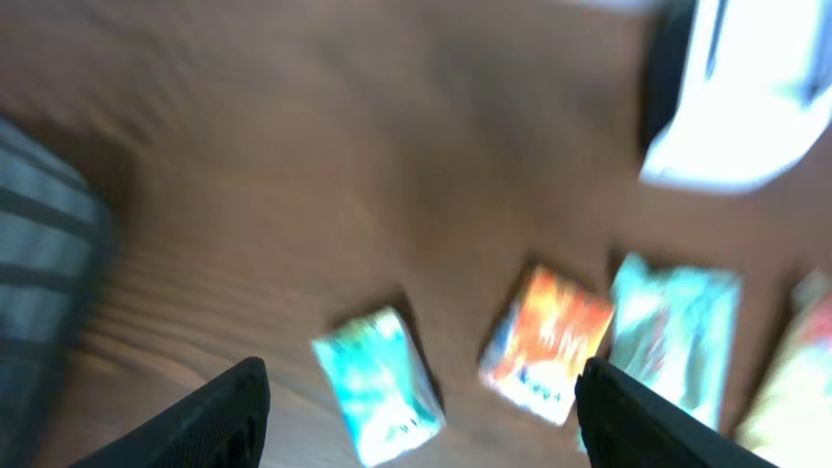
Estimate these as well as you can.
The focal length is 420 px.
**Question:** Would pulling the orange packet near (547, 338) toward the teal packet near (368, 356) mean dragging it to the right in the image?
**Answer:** no

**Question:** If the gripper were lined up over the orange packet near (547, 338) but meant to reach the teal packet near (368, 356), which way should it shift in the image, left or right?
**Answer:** left

